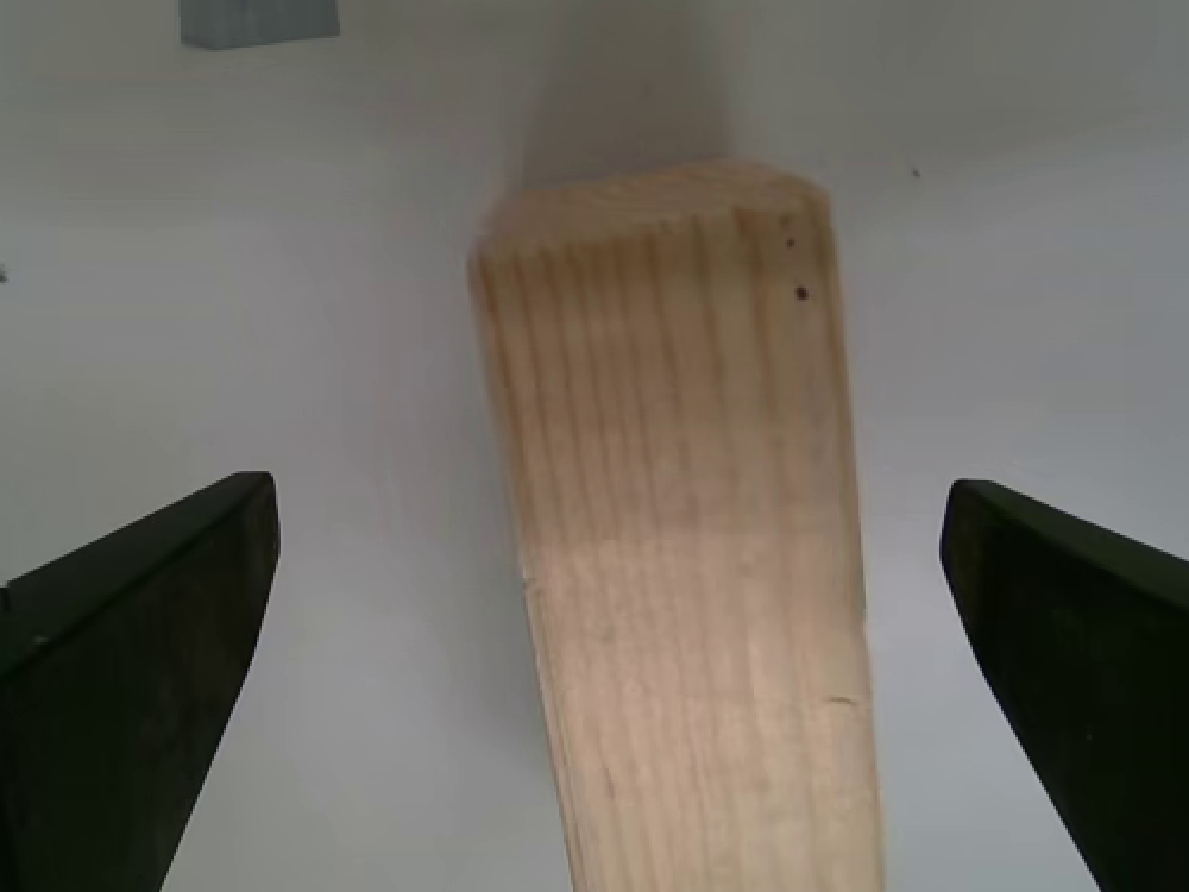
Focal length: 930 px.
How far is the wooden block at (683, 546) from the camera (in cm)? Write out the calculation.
Real size ≈ 3.3 cm
Endpoints: (521, 560), (858, 532)
Apparent size = sqrt((858 - 521)^2 + (560 - 532)^2) = 338 px
Distance from the camera = focal length * real size / apparent size = 930 * 3.3 / 338 = 9.1 cm
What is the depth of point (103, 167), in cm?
14.4
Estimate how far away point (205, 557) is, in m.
0.087
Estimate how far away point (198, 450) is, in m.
0.155
